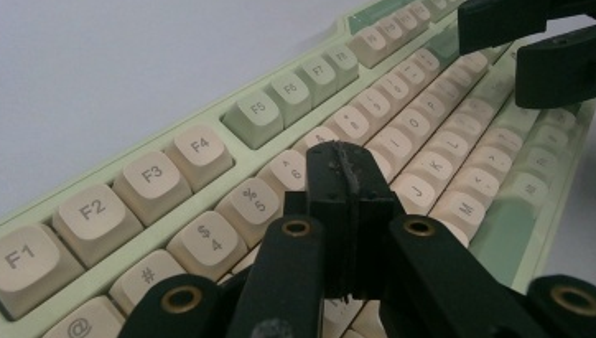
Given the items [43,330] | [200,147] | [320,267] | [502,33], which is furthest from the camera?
[502,33]

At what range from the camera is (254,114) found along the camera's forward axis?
134mm

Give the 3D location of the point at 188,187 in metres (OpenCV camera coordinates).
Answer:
(-0.035, 0.006, 0.116)

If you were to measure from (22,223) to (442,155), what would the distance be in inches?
5.94

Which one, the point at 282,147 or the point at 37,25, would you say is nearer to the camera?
the point at 282,147

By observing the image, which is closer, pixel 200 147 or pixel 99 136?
pixel 200 147

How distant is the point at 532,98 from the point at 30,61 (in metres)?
0.223

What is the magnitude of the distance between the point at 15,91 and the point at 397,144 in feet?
0.575

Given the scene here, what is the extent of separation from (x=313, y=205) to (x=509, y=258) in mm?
98

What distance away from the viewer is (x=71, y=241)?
0.309 ft

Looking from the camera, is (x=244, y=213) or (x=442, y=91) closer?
(x=244, y=213)

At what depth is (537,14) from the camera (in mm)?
161

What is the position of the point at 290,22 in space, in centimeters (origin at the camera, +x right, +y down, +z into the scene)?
(-0.5, -10.3, 24.9)

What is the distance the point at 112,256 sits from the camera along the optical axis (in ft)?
0.328

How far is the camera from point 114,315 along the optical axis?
0.087 meters

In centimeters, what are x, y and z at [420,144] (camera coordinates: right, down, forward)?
(5.5, -1.1, 16.1)

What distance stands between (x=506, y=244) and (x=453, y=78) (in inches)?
3.79

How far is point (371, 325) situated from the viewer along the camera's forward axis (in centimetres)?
10.5

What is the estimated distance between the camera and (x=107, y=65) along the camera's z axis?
0.613 ft

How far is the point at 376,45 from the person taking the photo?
183 millimetres

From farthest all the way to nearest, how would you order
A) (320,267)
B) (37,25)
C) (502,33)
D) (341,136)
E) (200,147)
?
(37,25) > (502,33) > (341,136) > (200,147) > (320,267)

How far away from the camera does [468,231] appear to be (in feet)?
0.438

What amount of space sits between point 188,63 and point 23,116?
0.271 ft
